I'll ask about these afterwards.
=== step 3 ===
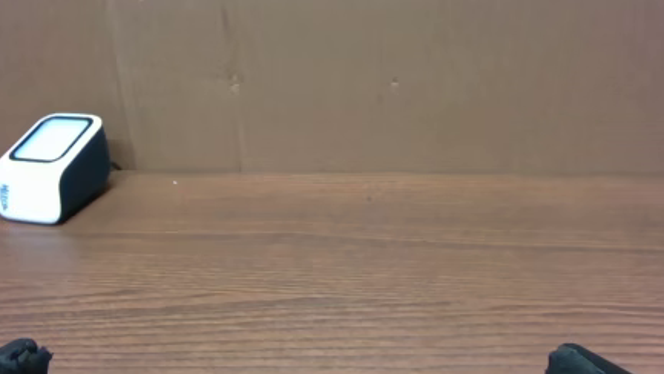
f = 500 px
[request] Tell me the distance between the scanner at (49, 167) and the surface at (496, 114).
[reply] 507 millimeters
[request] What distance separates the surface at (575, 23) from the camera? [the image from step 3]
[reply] 551 millimeters
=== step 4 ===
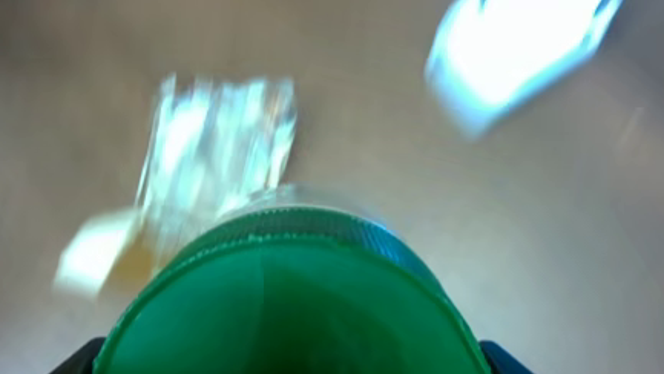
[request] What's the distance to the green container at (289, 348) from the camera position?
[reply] 73 millimeters
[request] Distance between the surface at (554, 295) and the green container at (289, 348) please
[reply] 402 millimeters
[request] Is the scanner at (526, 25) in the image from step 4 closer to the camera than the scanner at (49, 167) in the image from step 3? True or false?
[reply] true
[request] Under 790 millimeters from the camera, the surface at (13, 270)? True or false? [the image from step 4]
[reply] true
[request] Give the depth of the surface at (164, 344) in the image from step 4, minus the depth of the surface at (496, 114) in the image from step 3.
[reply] -529 millimeters
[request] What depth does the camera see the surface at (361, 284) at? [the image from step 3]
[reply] 427 millimeters
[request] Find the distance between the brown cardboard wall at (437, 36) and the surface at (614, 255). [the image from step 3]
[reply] 289 millimeters
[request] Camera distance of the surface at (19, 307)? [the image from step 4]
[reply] 416 millimeters
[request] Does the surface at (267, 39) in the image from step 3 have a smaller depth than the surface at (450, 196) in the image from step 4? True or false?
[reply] false
